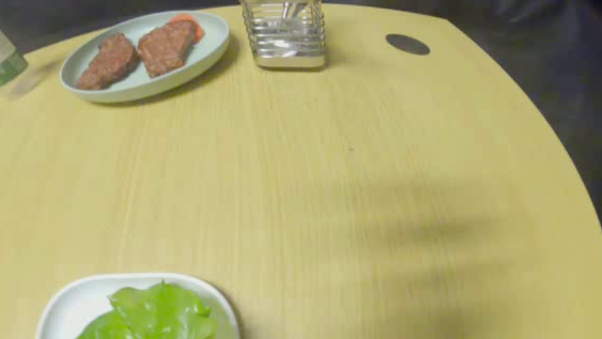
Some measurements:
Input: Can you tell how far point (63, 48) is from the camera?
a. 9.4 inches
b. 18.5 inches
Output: b. 18.5 inches
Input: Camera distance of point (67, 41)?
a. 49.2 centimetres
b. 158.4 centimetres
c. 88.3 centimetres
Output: a. 49.2 centimetres
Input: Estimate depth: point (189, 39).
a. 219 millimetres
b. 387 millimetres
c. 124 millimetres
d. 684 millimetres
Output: b. 387 millimetres
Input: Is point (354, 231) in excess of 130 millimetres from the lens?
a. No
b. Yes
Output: b. Yes
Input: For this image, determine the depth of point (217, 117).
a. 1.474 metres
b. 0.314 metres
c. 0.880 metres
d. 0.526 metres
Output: b. 0.314 metres
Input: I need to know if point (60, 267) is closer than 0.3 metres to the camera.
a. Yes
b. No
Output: a. Yes
